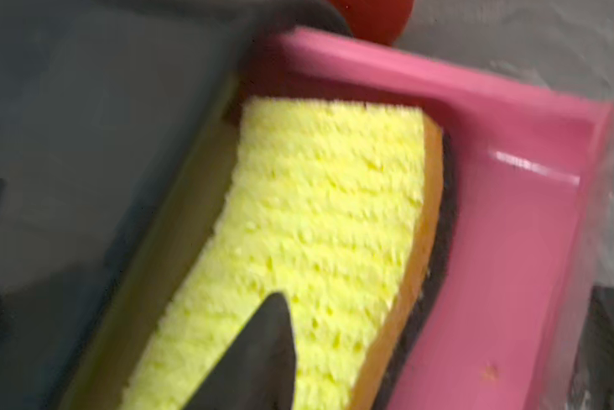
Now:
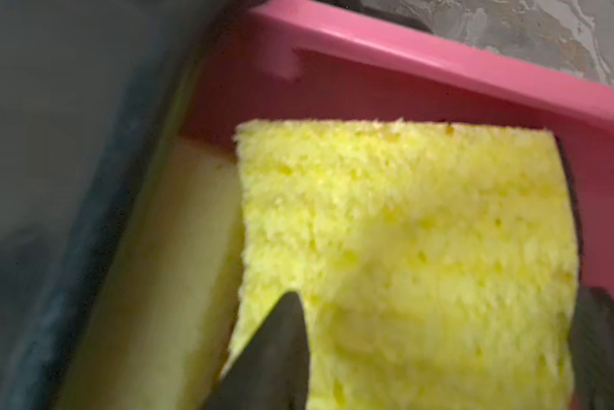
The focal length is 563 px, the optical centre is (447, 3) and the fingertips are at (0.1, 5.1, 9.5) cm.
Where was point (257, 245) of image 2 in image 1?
[240, 170]
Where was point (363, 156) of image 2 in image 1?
[310, 120]
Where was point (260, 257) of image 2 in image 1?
[241, 178]
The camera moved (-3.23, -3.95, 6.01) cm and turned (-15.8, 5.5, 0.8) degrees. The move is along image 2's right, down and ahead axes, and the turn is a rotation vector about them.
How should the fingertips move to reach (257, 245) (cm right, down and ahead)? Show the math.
Same point in image 1: (240, 170)
Lens distortion: small
With the camera's turn undone = (240, 170) rotated by (15.8, -5.5, -0.8) degrees = (188, 17)
Disparity in y = 17 - 245 = -228 px
Pixels from centre = 17 - 3 = 14 px
Depth = (focal length * move down - pixels from centre * move ahead) / disparity = (563 * (-3.95) - 14 * 6.01) / (-228) = (-2223.85 - 84.14) / (-228) = -2307.99 / (-228) = 10.1 cm
Right of the camera ≈ -3.4 cm
Down from the camera ≈ 4.0 cm
Offset = (right, down, depth) - fingertips = (-3.4, 4.0, 10.1) - (0.1, 5.1, 9.5) = (-3.5, -1.1, 0.6) cm
Would the fingertips close on that exact spot? maybe
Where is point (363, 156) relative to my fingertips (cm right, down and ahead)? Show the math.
Same point in image 1: (310, 120)
Lens distortion: small
With the camera's turn undone = (310, 120) rotated by (15.8, -5.5, -0.8) degrees = (255, -34)
Disparity in y = -34 - 156 = -190 px
Pixels from centre = -34 - 3 = -37 px
Depth = (focal length * move down - pixels from centre * move ahead) / disparity = (563 * (-3.95) - (-37) * 6.01) / (-190) = (-2223.85 - (-222.37)) / (-190) = -2001.48 / (-190) = 10.5 cm
Right of the camera ≈ -1.6 cm
Down from the camera ≈ 2.7 cm
Offset = (right, down, depth) - fingertips = (-1.6, 2.7, 10.5) - (0.1, 5.1, 9.5) = (-1.7, -2.4, 1.0) cm
Would the fingertips close on that exact spot? no
